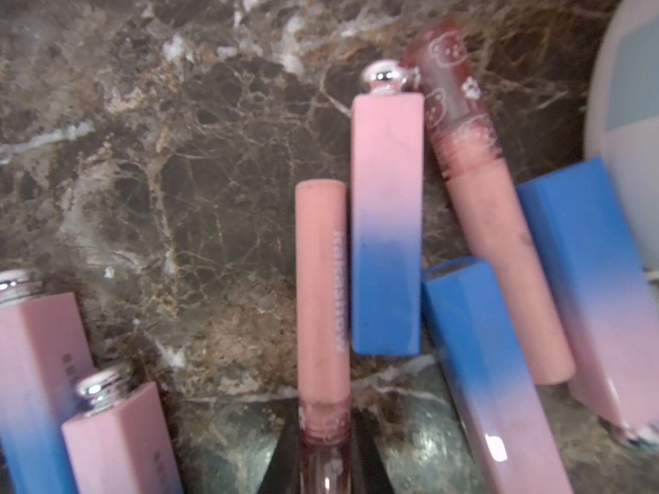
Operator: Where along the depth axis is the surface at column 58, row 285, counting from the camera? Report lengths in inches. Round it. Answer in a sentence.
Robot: In camera coordinates, the surface at column 58, row 285 has a depth of 4in.
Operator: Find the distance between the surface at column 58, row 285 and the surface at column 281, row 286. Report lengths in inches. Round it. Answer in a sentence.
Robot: As the crow flies, the surface at column 58, row 285 to the surface at column 281, row 286 is 3in.
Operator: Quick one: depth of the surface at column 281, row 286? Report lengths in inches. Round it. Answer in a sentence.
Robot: The picture puts the surface at column 281, row 286 at a depth of 4in.
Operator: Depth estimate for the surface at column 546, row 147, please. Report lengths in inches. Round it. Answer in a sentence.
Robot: The picture puts the surface at column 546, row 147 at a depth of 4in.
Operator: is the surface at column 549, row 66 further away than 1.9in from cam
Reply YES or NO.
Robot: YES
